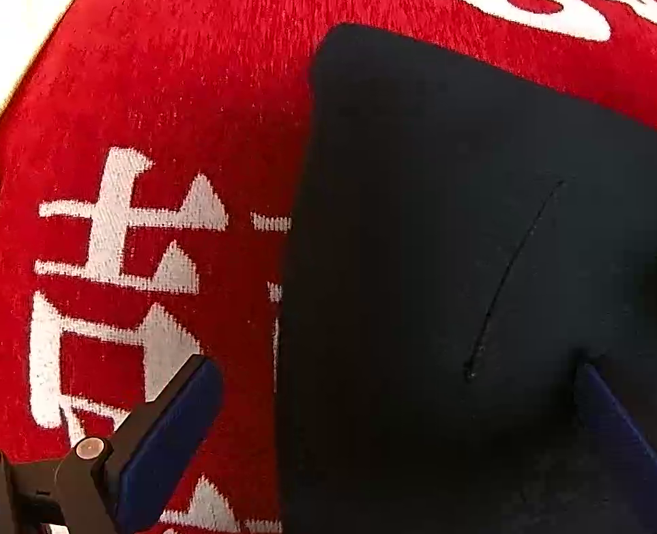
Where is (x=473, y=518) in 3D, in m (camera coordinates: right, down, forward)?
(0.040, 0.077, 0.105)

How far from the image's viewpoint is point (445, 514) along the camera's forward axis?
0.349 ft

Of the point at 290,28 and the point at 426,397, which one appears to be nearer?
the point at 426,397

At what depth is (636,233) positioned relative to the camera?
0.113 m

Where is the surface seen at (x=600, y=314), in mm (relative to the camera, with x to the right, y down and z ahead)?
(84, 16, 111)

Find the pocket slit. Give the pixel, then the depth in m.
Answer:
(501, 289), 0.115 m

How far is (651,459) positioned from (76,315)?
185 mm

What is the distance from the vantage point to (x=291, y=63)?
177 mm

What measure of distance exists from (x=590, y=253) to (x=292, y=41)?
16.0 centimetres

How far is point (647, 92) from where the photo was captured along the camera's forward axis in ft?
0.619

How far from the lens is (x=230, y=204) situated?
0.513 feet

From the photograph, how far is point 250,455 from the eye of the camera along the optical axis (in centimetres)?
13.8

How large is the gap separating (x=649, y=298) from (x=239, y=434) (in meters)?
0.148

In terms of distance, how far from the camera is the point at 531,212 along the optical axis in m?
0.116

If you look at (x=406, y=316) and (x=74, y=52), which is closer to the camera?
(x=406, y=316)

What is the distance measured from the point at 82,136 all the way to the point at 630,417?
22.5cm

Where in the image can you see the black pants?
(461, 250)

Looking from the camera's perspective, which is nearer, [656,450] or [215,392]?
[656,450]

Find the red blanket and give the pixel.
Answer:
[229, 45]

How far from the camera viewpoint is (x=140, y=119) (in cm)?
16.7
